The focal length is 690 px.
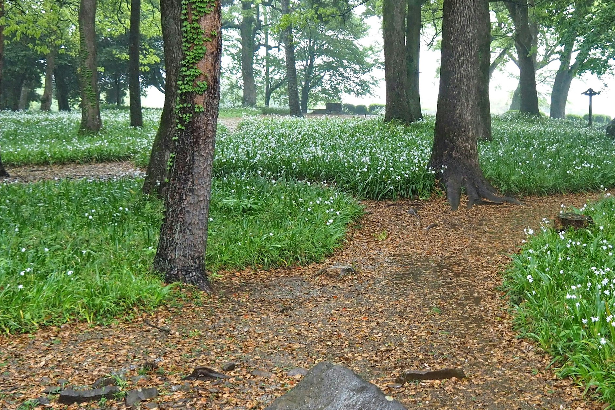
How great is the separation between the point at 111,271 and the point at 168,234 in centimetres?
74

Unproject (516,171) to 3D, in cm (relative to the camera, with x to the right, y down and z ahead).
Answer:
(423, -69, 1350)

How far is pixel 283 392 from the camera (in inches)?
213

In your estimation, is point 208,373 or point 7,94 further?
point 7,94

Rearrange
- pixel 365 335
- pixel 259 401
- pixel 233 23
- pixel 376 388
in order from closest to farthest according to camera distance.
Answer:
pixel 376 388 → pixel 259 401 → pixel 365 335 → pixel 233 23

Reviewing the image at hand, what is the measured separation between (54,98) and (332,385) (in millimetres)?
51638

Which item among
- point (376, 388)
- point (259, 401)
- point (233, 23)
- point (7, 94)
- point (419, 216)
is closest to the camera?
point (376, 388)

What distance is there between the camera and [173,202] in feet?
26.3

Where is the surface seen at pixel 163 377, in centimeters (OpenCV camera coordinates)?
(-116, 143, 606)

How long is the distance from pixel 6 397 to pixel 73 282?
6.97 ft

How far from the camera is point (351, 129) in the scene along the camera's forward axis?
21.9 m

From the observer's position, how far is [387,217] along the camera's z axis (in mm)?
11910

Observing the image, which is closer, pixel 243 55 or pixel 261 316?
pixel 261 316

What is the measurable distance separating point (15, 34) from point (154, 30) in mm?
12904

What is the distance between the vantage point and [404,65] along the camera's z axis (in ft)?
76.8

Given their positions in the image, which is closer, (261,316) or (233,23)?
(261,316)

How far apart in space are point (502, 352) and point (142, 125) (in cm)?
2224

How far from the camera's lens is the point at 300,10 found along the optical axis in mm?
19352

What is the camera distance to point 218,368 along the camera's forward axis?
6.26 meters

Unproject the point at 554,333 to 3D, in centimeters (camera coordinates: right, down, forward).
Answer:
(237, 124, 634)

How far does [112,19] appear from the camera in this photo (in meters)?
26.5

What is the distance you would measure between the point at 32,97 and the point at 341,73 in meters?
19.3

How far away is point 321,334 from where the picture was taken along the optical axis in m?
7.14
